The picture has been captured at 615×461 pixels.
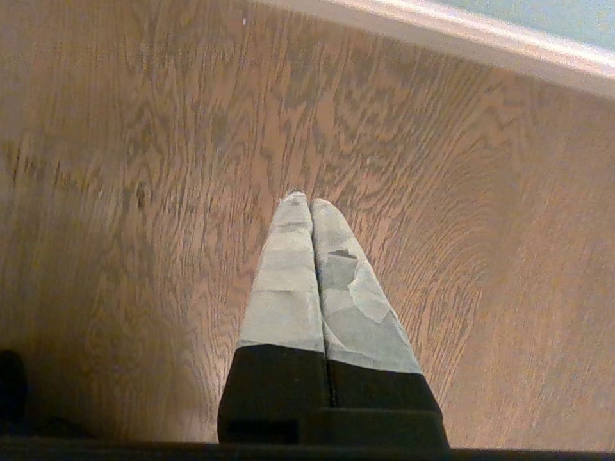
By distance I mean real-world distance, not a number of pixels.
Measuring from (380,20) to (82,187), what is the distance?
446 millimetres

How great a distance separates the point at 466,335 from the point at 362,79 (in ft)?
1.308

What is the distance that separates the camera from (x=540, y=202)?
2.007ft

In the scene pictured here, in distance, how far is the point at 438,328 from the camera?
62.4 centimetres

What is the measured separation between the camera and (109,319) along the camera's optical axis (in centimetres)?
56.6

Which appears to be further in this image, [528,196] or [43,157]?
[528,196]

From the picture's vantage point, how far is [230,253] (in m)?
0.572

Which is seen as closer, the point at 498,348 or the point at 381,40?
the point at 381,40

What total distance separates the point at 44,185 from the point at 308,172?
0.360 meters

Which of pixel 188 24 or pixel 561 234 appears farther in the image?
pixel 561 234

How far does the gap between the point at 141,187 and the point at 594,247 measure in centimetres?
65.2

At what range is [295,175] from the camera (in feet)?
1.853

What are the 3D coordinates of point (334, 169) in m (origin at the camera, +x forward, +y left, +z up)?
(0.570, -0.036, 0.082)

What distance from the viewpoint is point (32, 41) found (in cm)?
49.7

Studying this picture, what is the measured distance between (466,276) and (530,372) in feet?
0.608

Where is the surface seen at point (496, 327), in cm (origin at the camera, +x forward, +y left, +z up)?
(63.3, -27.9, -14.4)

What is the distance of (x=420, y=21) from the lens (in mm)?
496

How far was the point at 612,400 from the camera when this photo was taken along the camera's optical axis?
2.195ft

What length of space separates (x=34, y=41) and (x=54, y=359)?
43.8cm

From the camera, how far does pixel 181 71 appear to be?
52.6 centimetres

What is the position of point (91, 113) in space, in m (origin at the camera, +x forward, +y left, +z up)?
(0.520, 0.285, 0.156)
